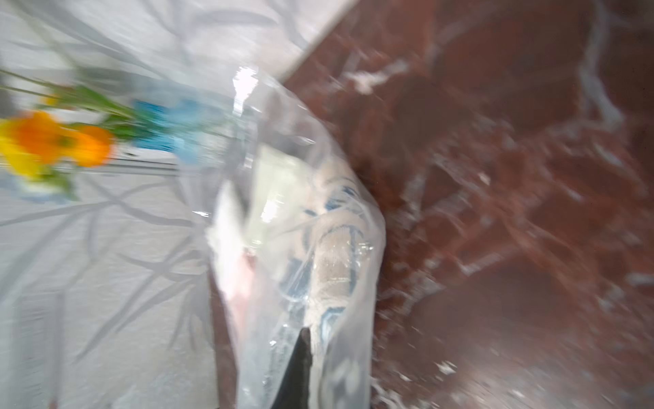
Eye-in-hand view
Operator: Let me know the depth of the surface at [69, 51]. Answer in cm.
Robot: approximately 33.2 cm
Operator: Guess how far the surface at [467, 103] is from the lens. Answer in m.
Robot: approximately 0.200 m
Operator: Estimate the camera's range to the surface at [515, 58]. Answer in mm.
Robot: approximately 176 mm
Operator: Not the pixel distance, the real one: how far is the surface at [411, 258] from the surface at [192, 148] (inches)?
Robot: approximately 18.1 in
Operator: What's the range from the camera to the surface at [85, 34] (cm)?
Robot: approximately 31.5 cm
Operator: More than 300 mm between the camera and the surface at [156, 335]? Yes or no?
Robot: yes
